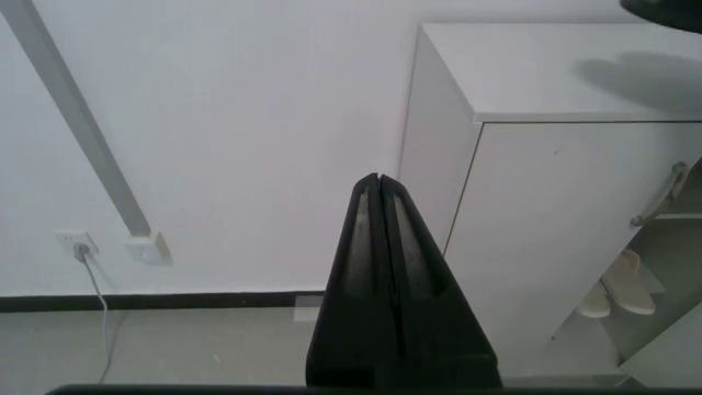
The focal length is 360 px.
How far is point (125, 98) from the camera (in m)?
0.653
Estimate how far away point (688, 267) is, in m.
0.706
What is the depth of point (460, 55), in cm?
47.3
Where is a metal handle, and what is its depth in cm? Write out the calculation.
Position in the image: (681, 169)
Opposite edges: (640, 225), (687, 165)
Size in the image = √((687 − 640)² + (225 − 165)²) = 76 px
Actual size ≈ 9.7 cm
Distance from the camera = focal length × actual size / size in the image = 360 × 9.7 / 76 = 45.9 cm
